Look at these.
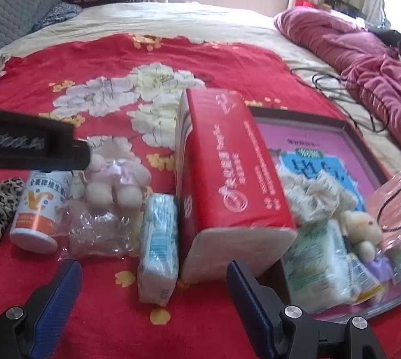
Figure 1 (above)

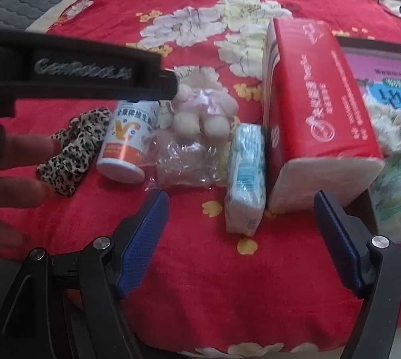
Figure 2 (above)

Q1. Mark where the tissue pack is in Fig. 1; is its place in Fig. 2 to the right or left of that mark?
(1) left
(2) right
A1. 2

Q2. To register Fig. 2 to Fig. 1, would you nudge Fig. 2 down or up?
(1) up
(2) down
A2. 2

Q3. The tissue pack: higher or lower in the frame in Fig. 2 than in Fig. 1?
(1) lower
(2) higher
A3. 2

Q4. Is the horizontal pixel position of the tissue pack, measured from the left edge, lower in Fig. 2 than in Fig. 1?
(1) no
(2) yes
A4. 1

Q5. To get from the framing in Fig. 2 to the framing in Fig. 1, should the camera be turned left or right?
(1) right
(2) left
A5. 1

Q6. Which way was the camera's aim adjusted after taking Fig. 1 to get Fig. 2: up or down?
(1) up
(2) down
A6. 2

